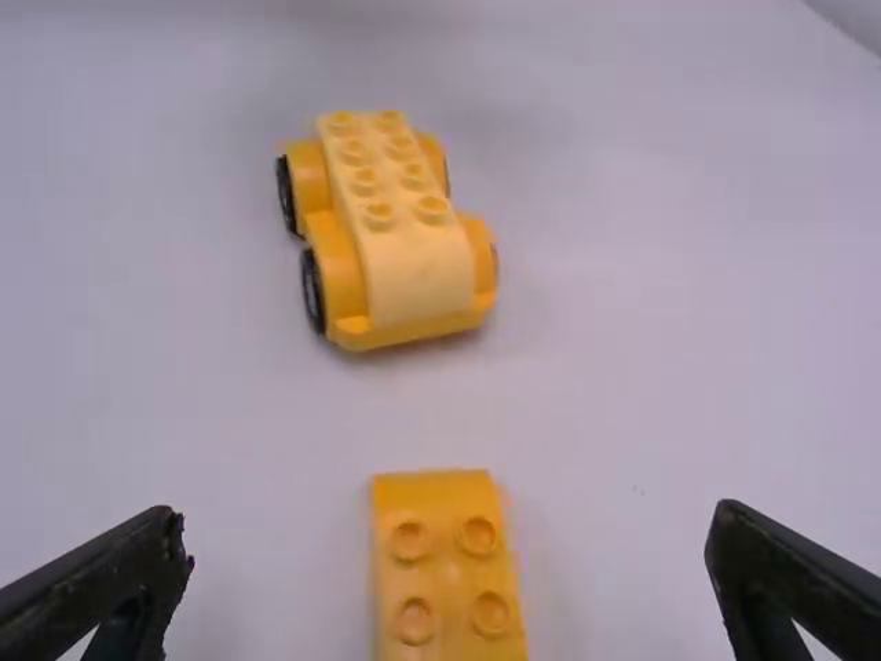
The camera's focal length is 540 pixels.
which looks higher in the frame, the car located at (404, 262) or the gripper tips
In the frame, the car located at (404, 262) appears higher than the gripper tips.
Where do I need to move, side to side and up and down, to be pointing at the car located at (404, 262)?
Shift it 0.5 inches left and 0.9 inches up.
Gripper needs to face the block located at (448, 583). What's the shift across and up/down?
It needs 0.0 inches right and 1.2 inches down.
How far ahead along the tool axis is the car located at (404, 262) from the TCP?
Around 3.3 inches forward.
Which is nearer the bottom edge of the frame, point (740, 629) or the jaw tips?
Point (740, 629) is nearer the bottom of the frame than the jaw tips.
